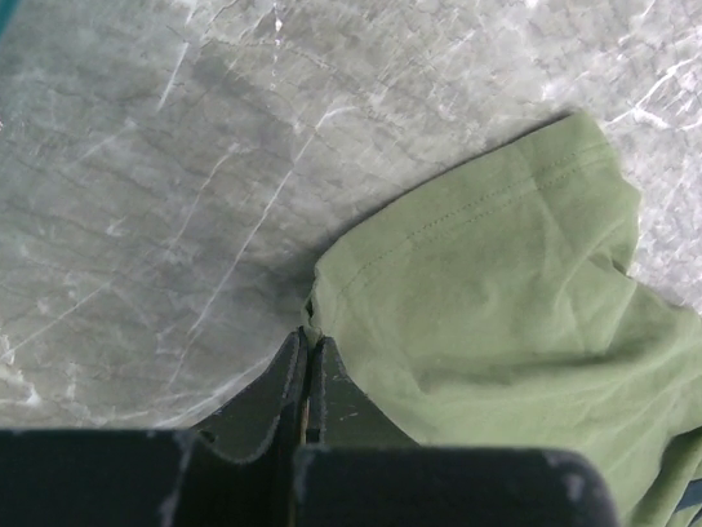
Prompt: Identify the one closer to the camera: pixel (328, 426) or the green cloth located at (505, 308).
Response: Pixel (328, 426), it seems.

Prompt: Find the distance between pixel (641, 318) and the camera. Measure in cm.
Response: Close to 28.9 centimeters.

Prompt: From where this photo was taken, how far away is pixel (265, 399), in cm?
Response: It's 9.3 centimeters away.

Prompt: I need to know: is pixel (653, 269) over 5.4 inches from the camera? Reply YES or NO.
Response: YES

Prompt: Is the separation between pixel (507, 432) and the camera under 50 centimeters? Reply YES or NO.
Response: YES

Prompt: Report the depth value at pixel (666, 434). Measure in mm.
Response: Looks like 393 millimeters.

